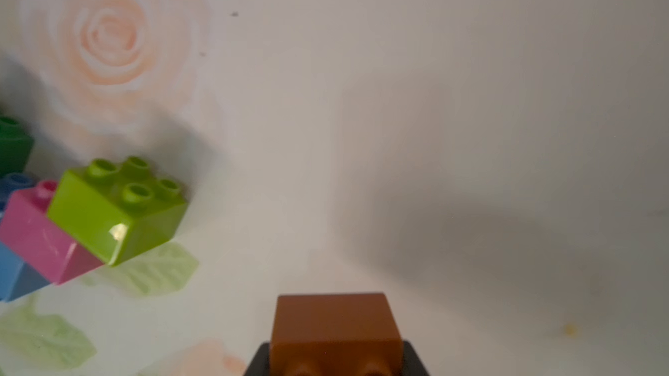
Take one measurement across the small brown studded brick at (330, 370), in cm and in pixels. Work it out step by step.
True size ≈ 3.0 cm
Endpoints: (270, 370), (400, 370)
Apparent size = 400 − 270 = 130 px
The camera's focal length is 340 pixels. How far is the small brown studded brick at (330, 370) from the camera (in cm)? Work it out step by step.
Depth = focal length × true size ÷ apparent size = 340 × 3.0 ÷ 130 = 7.8 cm
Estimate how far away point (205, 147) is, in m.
0.152
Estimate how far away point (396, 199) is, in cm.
13.9
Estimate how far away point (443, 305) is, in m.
0.139
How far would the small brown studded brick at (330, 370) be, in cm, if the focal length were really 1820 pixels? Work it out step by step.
Depth = focal length × true size ÷ apparent size = 1820 × 3.0 ÷ 130 = 42.0 cm
